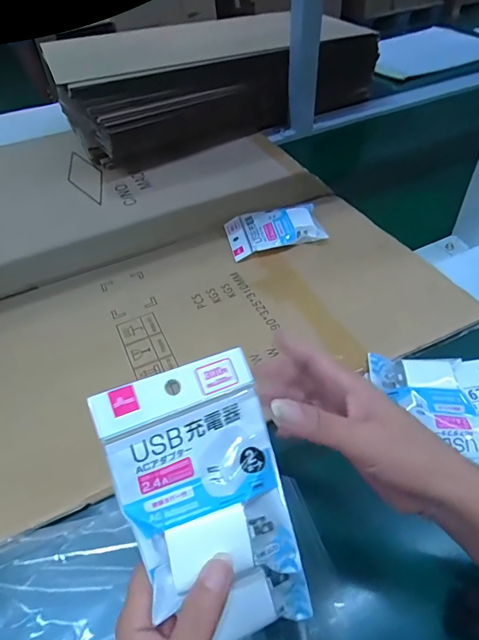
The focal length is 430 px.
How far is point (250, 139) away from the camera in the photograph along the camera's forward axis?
2.726 ft

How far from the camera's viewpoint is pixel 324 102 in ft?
3.43

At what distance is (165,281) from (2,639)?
1.301ft

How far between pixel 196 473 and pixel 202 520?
27 millimetres

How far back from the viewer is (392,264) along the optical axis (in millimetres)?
576

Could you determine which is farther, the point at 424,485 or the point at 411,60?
the point at 411,60

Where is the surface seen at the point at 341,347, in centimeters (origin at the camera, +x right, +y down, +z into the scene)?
(11.1, 3.0, 47.6)

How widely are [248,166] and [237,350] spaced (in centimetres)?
57.5

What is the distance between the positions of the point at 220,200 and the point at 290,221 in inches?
7.12

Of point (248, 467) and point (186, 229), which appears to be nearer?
point (248, 467)

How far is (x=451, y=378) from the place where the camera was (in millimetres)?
412

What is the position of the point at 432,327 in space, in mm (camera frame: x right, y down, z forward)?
(238, 9, 535)

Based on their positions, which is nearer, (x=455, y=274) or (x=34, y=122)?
(x=455, y=274)

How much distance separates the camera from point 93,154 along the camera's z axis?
31.40 inches

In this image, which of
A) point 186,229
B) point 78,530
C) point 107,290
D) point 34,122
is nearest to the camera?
point 78,530

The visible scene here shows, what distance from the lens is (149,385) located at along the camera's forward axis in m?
0.25

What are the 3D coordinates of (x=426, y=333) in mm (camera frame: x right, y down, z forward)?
(232, 16, 537)

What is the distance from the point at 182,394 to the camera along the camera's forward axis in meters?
0.26

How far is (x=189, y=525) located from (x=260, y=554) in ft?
0.14

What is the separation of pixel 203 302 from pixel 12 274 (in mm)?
280

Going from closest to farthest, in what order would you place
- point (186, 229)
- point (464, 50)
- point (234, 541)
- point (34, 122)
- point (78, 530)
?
point (234, 541) → point (78, 530) → point (186, 229) → point (34, 122) → point (464, 50)

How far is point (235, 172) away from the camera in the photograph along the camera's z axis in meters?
0.76

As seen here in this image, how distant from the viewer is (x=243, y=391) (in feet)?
0.90
